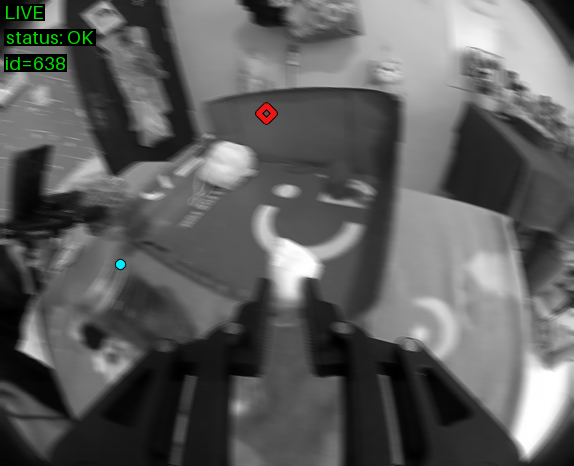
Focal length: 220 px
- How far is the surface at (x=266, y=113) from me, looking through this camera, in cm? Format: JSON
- {"answer_cm": 33.3}
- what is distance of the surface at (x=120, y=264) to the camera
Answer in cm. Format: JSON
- {"answer_cm": 11.2}
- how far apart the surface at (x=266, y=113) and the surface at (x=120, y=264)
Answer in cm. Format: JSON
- {"answer_cm": 31.6}
